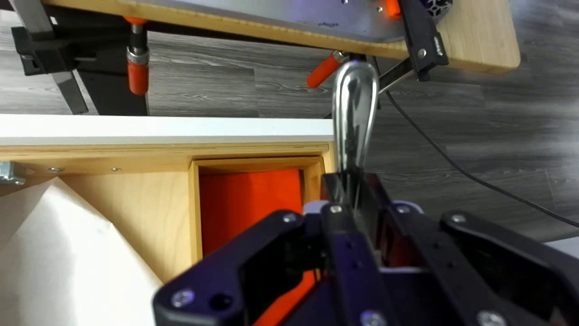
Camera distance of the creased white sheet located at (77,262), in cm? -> 33.3
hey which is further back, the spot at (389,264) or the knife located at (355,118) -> knife located at (355,118)
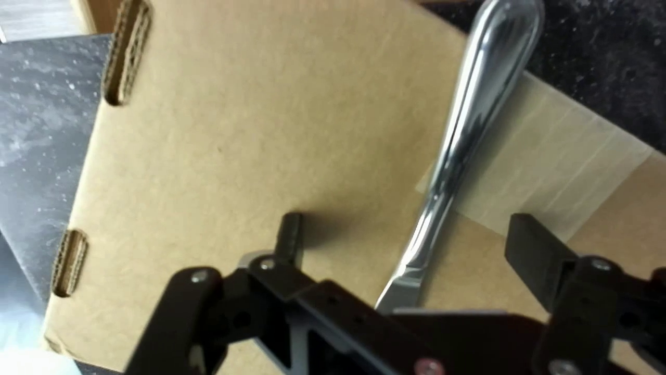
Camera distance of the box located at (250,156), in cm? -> 14.3
